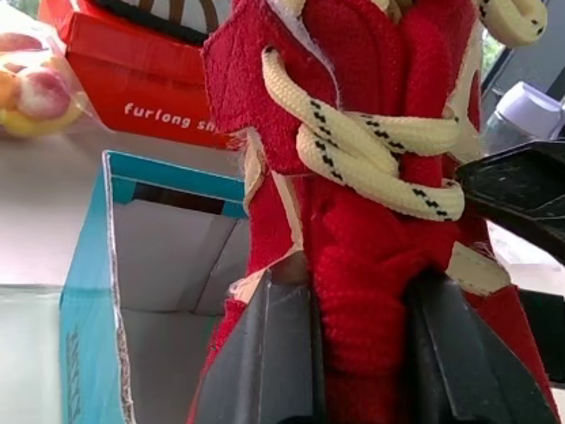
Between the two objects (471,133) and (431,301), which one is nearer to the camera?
(431,301)

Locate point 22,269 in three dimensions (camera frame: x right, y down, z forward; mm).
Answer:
(-124, 28, 254)

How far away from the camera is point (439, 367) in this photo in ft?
0.205

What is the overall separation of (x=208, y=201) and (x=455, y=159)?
5.84 inches

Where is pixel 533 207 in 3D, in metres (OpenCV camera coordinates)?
(0.047, -0.001, 0.099)

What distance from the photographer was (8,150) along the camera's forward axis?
325 mm

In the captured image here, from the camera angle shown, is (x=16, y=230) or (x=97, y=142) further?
(x=97, y=142)

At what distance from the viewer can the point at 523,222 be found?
99 millimetres

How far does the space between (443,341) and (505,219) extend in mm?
45

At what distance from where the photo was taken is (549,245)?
0.328 ft

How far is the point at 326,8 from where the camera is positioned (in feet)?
0.298

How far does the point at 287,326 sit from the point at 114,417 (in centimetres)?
9.4

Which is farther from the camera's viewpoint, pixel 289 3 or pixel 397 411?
pixel 289 3

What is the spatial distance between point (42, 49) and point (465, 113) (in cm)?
29.6

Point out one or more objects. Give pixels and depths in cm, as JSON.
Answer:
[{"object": "shoe", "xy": [357, 188], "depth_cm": 8.3}]

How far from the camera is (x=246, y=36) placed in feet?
0.327

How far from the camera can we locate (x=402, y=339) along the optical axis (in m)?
0.073

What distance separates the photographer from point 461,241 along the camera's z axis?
0.101m
